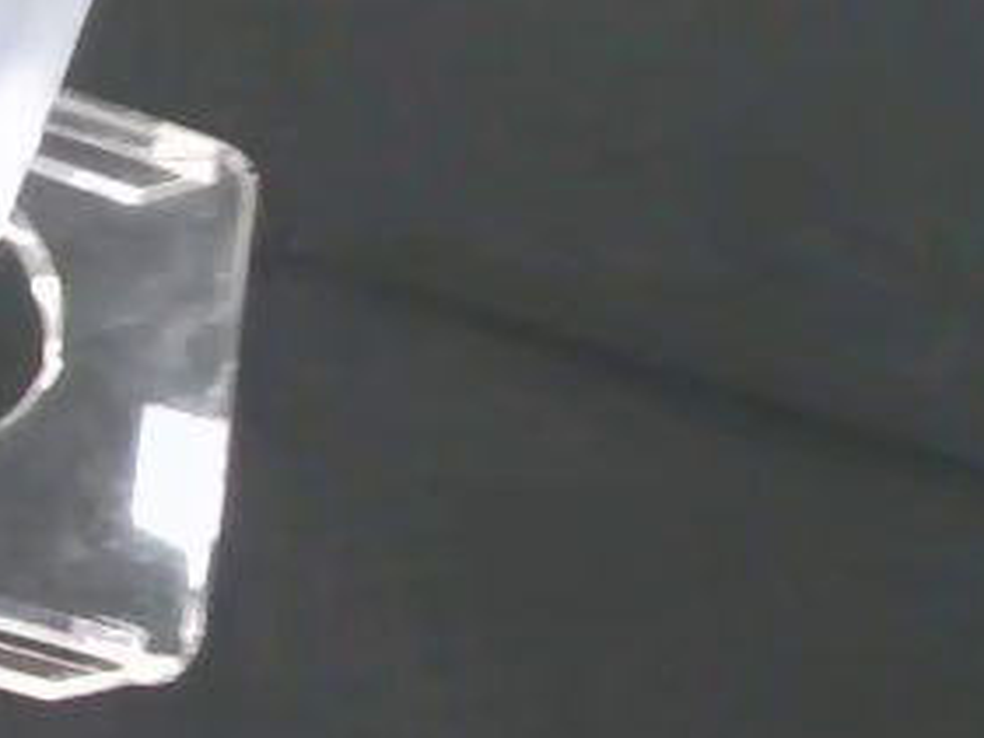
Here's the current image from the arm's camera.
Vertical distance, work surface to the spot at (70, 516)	19.0 cm
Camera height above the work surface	36.2 cm
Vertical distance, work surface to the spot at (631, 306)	0.0 cm
